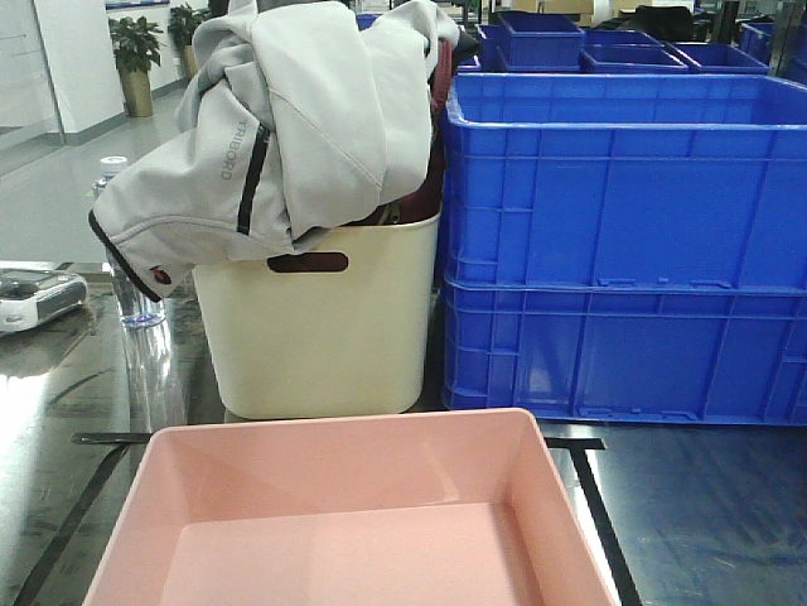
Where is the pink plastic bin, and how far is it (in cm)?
(473, 503), 57.4 cm
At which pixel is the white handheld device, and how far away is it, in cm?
(30, 298), 83.1 cm
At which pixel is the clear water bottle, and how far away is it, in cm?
(141, 311), 87.0 cm
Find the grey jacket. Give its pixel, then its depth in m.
(294, 123), 0.459 m
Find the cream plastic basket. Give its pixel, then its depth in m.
(338, 325), 0.626 m
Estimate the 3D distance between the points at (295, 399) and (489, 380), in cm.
21.0
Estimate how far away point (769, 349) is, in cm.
64.2
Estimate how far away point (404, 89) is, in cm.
53.3
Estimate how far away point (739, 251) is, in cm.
59.6
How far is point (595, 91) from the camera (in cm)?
82.7
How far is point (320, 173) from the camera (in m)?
0.472
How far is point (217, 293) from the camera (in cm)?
60.7
